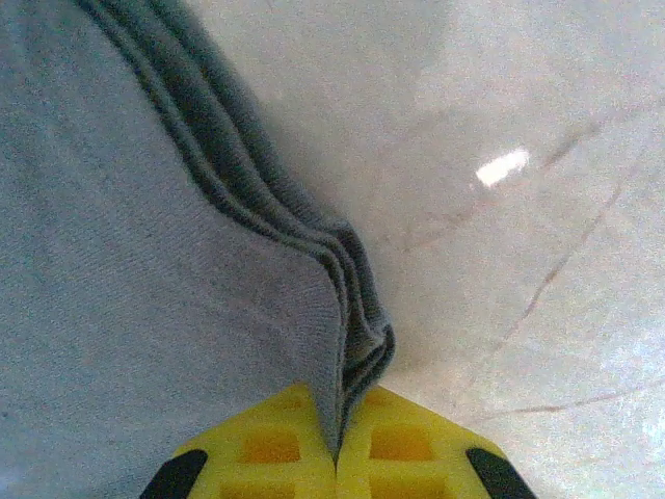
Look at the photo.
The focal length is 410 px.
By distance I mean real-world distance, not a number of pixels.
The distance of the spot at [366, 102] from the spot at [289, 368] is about 0.057m.
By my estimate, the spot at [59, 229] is 0.075m from the camera.
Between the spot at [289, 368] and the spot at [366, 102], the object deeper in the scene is the spot at [289, 368].
